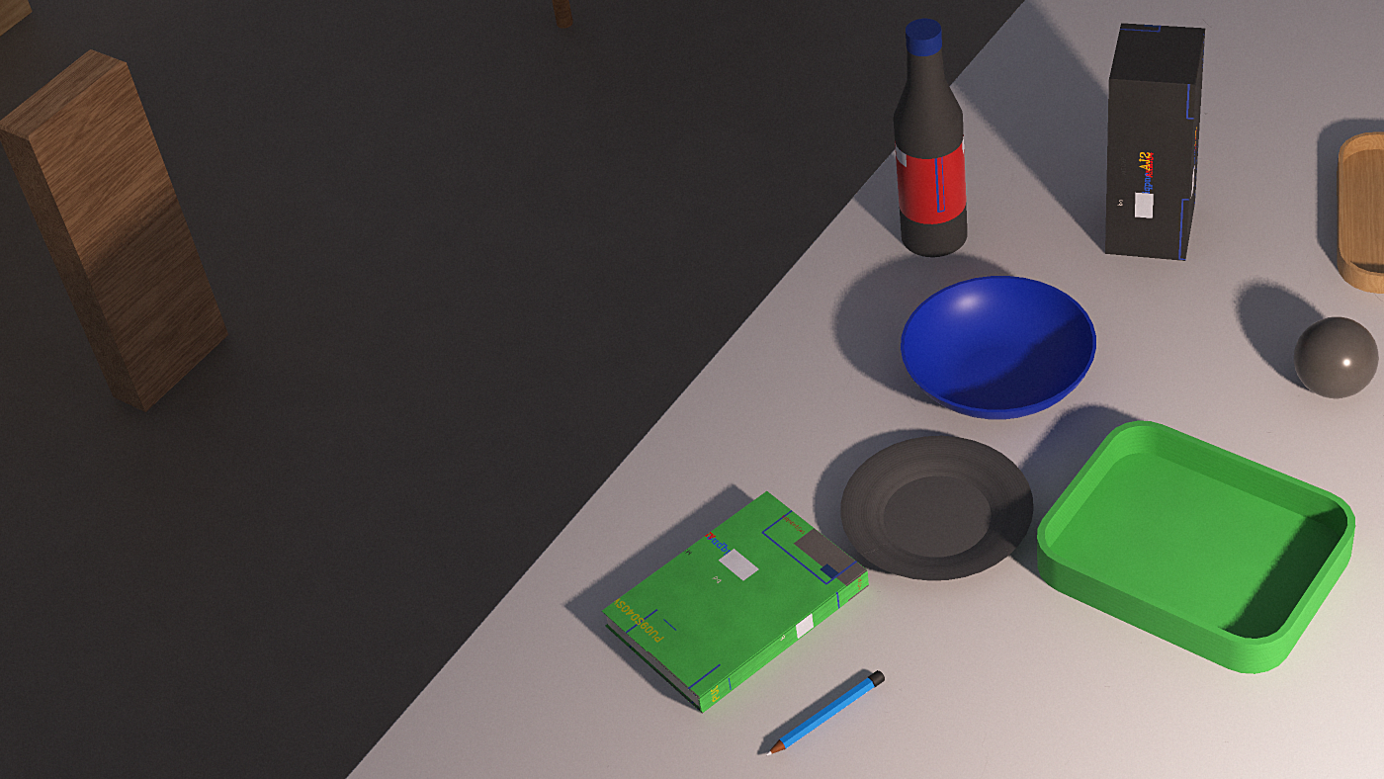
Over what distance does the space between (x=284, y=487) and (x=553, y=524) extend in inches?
15.50

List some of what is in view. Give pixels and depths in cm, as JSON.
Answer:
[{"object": "pencil", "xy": [827, 712], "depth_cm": 163.2}, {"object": "ball", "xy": [1336, 357], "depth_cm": 175.6}]

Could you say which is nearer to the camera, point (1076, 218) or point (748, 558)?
point (748, 558)

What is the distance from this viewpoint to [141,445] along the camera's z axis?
3.110m

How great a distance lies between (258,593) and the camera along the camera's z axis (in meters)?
2.889

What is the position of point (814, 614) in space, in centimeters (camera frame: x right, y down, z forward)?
(9.4, 17.3, 169.0)

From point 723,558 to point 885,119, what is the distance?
1.797 m

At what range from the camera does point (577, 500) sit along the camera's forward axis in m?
2.937

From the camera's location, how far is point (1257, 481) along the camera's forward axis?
1723 mm

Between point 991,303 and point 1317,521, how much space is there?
0.343 metres

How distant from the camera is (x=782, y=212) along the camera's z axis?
329.7 cm

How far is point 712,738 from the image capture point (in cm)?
163.9

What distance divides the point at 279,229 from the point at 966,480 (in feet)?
6.135

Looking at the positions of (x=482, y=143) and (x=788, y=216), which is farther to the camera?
(x=482, y=143)

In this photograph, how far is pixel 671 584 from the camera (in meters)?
1.722

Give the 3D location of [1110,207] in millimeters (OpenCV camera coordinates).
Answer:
(365, -159, 1912)

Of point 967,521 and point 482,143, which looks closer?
point 967,521

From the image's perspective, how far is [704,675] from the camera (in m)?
1.656
